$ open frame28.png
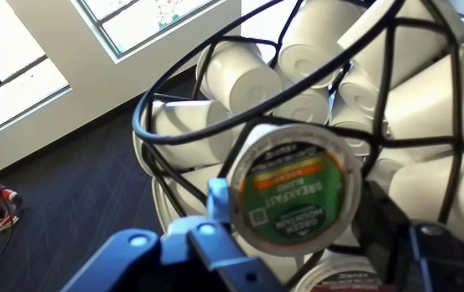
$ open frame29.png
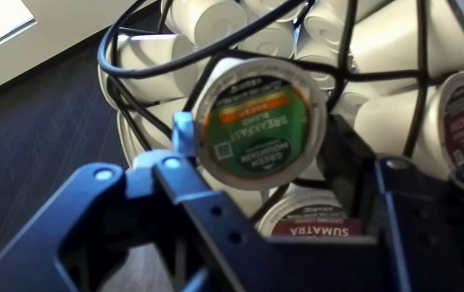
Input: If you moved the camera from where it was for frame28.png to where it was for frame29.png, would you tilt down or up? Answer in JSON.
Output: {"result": "down"}
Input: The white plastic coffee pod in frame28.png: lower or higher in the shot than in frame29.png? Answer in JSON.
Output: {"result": "lower"}
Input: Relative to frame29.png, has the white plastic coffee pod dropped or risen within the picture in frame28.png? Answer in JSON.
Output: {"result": "dropped"}
